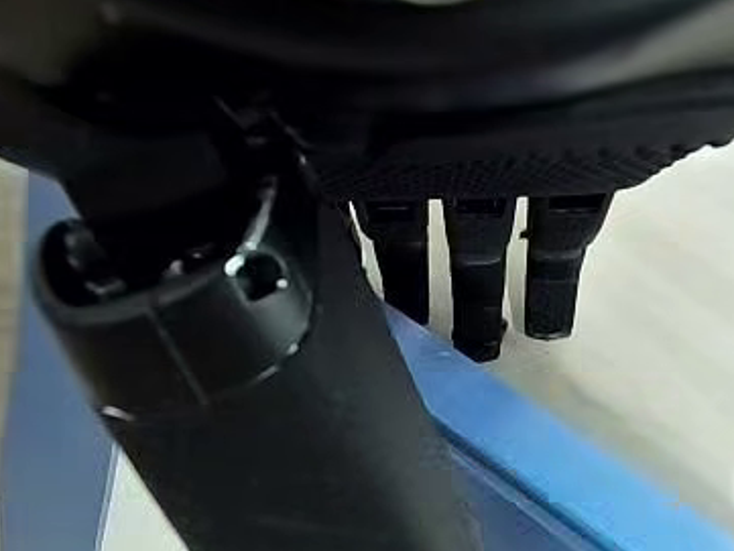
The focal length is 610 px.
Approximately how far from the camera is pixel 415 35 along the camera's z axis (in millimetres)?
50

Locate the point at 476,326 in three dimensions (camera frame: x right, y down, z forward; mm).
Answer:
(27, 13, 152)

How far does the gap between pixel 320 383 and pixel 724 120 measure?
46mm

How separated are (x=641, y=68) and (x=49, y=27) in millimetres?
46

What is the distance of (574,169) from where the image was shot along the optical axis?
0.223ft

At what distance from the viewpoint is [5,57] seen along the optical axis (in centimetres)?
5.5

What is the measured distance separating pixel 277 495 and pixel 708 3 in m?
0.057

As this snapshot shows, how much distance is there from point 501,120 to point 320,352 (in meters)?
0.027

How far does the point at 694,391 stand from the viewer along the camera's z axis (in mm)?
165

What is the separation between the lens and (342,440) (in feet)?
0.200

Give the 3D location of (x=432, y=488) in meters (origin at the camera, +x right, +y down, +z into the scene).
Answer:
(0.007, 0.025, 0.069)

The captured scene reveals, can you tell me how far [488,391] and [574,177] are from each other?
0.065 metres

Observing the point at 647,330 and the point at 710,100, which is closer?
the point at 710,100

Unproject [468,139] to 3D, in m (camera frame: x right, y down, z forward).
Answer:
(0.010, -0.013, 0.061)

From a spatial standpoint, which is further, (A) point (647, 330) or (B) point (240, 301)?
(A) point (647, 330)

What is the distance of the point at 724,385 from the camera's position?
0.530 feet

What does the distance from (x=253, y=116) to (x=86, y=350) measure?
2.5cm

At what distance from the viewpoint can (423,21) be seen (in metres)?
0.049

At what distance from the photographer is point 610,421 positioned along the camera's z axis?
0.175 metres

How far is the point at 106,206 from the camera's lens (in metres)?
0.058
